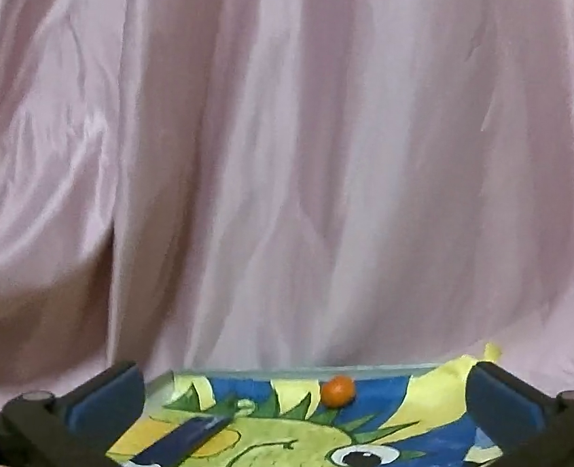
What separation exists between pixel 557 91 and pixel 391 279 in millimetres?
325

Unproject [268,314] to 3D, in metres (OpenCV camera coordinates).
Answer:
(-0.021, 0.090, 0.554)

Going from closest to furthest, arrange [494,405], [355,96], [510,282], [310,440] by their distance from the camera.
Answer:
[494,405] < [310,440] < [355,96] < [510,282]

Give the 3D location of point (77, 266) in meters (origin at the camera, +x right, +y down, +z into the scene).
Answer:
(-0.194, 0.030, 0.436)

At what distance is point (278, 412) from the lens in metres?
0.489

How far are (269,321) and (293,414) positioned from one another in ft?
0.371

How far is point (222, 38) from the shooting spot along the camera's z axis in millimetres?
562

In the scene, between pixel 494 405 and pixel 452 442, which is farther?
pixel 452 442

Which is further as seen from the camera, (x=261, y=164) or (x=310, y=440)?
(x=261, y=164)

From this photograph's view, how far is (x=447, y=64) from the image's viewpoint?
0.492 meters

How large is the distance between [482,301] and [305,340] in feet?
0.707

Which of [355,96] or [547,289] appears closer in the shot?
[355,96]

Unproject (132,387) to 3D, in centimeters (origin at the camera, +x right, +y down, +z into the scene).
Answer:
(-3.8, 3.7, 11.4)

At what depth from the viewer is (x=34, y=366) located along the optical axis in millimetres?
465

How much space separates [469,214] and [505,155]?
8.2 cm

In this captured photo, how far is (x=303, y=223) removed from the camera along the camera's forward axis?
544 millimetres

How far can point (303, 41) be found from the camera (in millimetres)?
536

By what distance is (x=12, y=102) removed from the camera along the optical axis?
1.694 feet

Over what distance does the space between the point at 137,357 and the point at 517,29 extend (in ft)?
1.901

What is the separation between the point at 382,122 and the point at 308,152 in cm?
8.7

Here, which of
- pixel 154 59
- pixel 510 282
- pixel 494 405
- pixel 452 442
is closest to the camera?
pixel 494 405

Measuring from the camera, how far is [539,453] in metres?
0.066

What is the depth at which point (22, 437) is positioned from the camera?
0.071m
